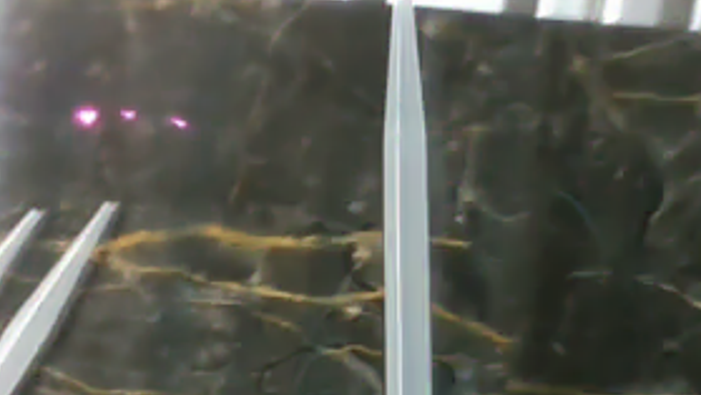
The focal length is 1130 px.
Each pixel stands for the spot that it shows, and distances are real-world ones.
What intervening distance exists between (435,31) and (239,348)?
100 millimetres

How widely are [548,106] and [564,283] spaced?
47 mm

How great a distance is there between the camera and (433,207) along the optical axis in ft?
0.984

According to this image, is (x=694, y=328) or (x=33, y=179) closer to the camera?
(x=694, y=328)

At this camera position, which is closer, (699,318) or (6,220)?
(699,318)

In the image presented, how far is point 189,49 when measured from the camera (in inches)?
12.11

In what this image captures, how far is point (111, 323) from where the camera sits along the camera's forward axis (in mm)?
314

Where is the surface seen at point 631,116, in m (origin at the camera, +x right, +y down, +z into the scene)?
(0.073, -0.021, 0.292)

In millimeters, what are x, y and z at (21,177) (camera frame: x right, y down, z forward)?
(-89, -5, 315)

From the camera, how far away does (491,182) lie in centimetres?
29.8

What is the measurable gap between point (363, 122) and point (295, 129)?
0.018 metres

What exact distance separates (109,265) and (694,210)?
157mm

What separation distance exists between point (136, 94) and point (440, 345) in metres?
0.106

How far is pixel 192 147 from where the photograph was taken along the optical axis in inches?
12.14

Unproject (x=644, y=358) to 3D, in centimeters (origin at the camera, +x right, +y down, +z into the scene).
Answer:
(7.8, 4.2, 29.4)

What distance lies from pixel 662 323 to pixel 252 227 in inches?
4.41

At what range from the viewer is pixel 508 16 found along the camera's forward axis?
11.65 inches

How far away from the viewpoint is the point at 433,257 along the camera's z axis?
30.1 cm

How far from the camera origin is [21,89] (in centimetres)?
31.4

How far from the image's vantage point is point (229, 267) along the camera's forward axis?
0.308m

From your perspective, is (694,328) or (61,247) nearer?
(694,328)
